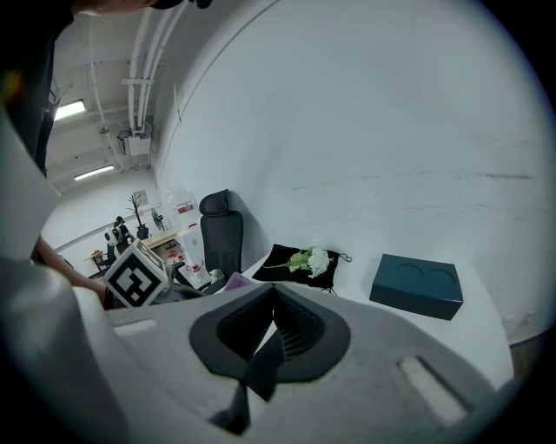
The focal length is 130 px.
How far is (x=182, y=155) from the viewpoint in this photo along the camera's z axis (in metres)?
1.318

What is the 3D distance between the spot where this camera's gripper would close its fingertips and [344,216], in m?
0.449

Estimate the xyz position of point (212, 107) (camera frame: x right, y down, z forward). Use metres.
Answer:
(-0.454, -0.794, 0.737)

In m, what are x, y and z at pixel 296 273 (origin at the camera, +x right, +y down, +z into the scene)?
(0.080, 0.209, 0.455)

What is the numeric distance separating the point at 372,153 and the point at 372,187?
0.363 ft

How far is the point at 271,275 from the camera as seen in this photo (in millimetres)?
500

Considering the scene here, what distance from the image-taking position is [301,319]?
0.070 m

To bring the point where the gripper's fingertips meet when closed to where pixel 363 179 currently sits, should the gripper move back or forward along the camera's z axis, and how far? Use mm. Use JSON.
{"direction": "forward", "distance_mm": 276}

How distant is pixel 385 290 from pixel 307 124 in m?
0.592

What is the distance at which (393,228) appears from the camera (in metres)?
0.358

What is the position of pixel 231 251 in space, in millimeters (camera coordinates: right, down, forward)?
(-285, 226, 825)

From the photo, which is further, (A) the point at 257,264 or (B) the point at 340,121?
(A) the point at 257,264

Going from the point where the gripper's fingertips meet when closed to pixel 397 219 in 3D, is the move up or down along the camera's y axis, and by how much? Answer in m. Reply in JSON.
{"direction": "up", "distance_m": 0.043}

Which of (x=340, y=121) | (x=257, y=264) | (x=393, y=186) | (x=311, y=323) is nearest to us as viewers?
(x=311, y=323)

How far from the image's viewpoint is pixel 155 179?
350.4 centimetres

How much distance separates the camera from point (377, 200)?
373 mm

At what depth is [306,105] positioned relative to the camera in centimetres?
40.6

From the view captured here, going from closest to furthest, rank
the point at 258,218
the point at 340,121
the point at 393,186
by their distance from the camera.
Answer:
the point at 393,186 → the point at 340,121 → the point at 258,218

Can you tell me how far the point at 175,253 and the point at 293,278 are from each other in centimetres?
206.9

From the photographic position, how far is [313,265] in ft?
1.357

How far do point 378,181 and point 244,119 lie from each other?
693 mm

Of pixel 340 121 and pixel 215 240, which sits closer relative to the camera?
pixel 340 121

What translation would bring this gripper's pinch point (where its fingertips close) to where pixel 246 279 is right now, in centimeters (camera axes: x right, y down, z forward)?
(-4.4, 5.9, 11.1)

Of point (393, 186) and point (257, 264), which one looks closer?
point (393, 186)

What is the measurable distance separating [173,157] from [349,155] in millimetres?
2251

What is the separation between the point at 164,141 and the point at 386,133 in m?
3.013

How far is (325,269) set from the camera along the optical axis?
0.412m
